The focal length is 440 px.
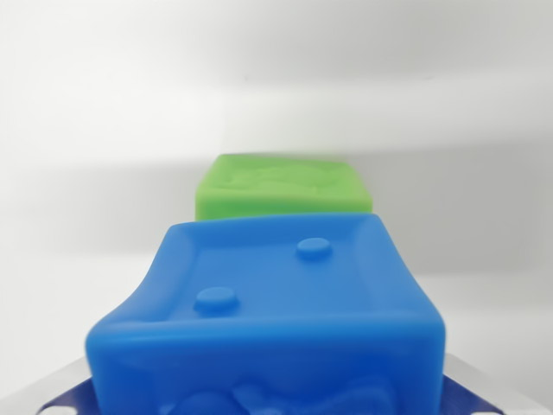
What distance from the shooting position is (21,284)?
19.6cm

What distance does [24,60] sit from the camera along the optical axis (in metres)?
0.168

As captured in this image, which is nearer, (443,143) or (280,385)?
(280,385)

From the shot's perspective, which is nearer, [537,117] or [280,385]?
[280,385]

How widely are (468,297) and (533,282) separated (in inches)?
1.12

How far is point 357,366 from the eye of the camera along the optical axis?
7.3cm

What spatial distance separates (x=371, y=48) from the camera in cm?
16.6

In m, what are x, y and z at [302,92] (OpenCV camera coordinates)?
(0.008, -0.045, 0.171)

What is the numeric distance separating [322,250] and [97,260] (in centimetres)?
13.5

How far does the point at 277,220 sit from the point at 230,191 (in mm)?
32

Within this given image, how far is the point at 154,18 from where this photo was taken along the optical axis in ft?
0.536

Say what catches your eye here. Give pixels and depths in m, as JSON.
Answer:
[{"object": "plain white desk", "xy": [78, 259], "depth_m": 0.192}]

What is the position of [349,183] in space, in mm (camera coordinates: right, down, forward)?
(24, -9, 159)

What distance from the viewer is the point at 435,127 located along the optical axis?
174 mm

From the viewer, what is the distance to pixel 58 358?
0.207 meters

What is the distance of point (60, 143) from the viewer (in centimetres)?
17.7

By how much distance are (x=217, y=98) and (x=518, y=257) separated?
0.471 feet
